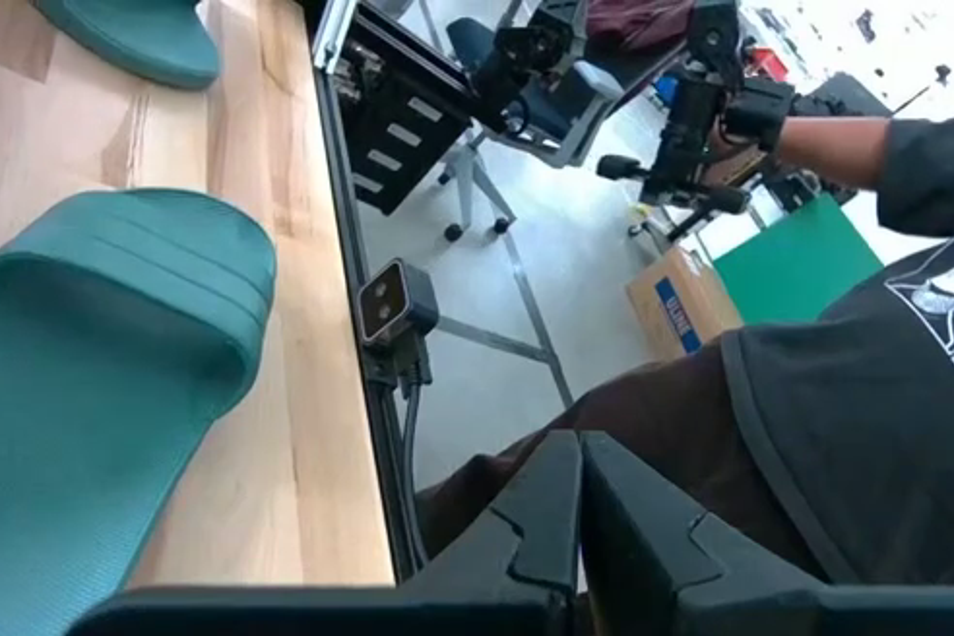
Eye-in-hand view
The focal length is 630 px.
Q1. If you want to line up with the teal slipper near (x=84, y=396), is it a left or a right move?
A1. The answer is left.

Q2. Moving forward 0.2 m along where it's aimed, does the hand stay short of the teal slipper near (x=84, y=396)? Write 1 for yes and 0 for no.
A2. 0

